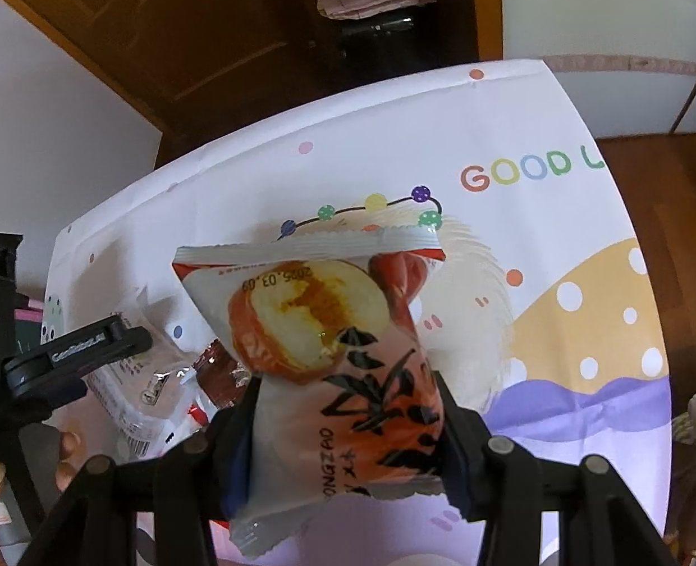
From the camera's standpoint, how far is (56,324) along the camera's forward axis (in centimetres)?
32.5

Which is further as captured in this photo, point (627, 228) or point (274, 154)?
point (274, 154)

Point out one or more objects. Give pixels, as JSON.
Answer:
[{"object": "wooden door", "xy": [149, 15]}]

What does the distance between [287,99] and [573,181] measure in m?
1.375

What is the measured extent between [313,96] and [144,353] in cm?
135.5

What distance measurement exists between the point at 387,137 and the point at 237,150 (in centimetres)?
13.5

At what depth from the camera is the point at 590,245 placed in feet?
0.558

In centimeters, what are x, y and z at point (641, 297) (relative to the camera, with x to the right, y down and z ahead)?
(17.8, 0.8, 15.1)

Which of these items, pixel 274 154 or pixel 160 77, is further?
pixel 160 77

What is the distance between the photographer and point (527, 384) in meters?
0.164

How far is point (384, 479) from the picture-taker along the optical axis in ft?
0.259

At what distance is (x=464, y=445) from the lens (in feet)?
0.245

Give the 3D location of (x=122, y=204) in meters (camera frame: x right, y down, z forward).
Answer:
(-0.257, -0.091, 0.324)

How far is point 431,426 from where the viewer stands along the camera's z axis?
3.27 inches

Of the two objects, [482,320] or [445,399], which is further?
[482,320]

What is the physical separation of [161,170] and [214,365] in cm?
24.8

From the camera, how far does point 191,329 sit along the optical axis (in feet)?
0.796

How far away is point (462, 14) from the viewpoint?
0.495 metres
